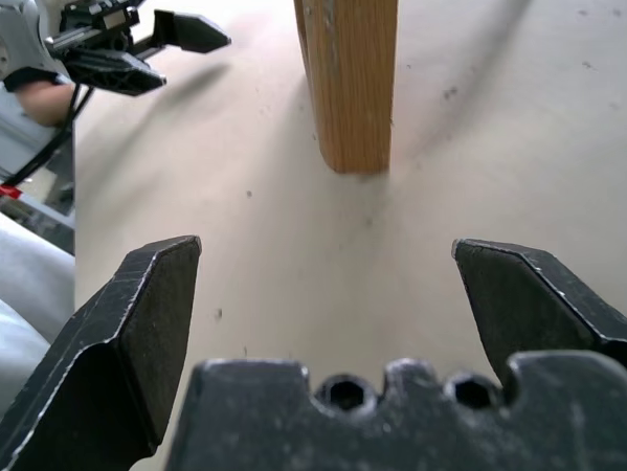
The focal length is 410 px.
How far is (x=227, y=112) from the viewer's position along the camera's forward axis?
0.945 feet

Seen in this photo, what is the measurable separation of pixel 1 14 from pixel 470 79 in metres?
0.334

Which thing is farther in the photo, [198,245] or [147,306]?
[198,245]

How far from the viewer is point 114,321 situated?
0.194ft

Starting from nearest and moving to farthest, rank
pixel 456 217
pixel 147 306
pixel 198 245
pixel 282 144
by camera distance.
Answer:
pixel 147 306
pixel 198 245
pixel 456 217
pixel 282 144

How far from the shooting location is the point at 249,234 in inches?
8.00

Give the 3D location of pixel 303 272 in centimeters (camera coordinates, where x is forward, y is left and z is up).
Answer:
(17.3, 0.4, -1.6)

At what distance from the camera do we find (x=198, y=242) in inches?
4.10

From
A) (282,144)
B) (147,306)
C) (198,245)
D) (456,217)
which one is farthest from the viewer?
(282,144)

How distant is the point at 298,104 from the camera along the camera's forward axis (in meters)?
0.247

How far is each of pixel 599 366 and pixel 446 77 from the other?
172 millimetres

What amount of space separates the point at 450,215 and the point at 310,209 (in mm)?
65

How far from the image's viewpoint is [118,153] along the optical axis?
350 millimetres

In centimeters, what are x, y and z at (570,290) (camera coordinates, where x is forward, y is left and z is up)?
(6.8, -4.2, -0.9)

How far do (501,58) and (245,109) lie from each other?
0.158 metres

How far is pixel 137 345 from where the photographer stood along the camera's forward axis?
2.41 inches

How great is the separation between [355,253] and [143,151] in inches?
9.16

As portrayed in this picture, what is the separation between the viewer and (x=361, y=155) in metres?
0.171

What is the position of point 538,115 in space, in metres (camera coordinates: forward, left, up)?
(0.162, -0.087, 0.047)

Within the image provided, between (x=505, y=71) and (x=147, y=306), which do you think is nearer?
(x=147, y=306)

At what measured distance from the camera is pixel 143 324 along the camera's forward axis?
6.4cm

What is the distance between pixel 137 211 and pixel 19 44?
177mm

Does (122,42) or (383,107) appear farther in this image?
(122,42)
